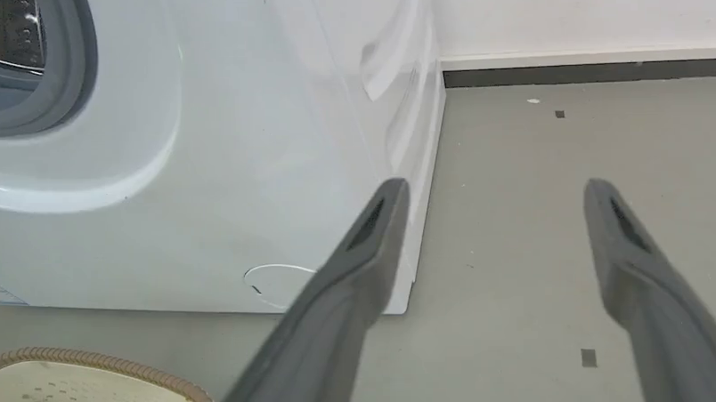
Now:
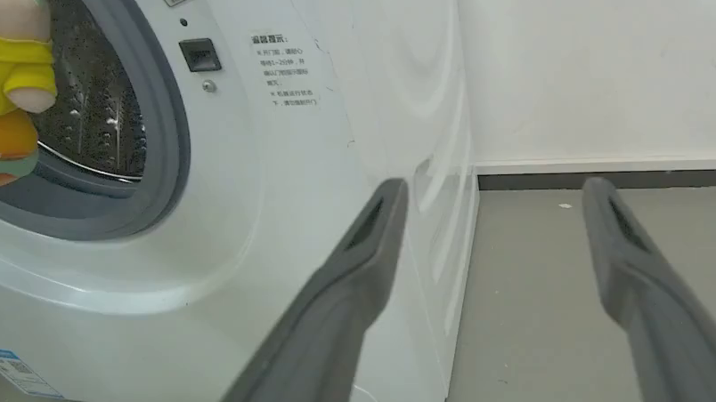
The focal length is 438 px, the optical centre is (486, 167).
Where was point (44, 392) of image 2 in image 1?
[4, 301]
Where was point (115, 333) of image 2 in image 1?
[57, 235]
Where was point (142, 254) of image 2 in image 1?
[66, 149]
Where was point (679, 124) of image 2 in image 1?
[652, 12]
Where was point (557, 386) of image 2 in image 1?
[520, 271]
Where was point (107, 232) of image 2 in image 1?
[22, 125]
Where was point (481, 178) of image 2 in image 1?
[446, 74]
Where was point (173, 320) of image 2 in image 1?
[114, 217]
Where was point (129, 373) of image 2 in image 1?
[83, 275]
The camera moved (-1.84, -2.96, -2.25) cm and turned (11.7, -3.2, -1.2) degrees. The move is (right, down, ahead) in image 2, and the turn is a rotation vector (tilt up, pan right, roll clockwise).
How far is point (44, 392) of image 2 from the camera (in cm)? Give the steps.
Match in image 1: (4, 301)
Lens distortion: too large to triangulate
Depth by eye ≈ 57.0 cm
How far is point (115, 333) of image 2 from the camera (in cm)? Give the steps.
Match in image 1: (57, 235)
Lens distortion: too large to triangulate
Depth by eye ≈ 45.6 cm
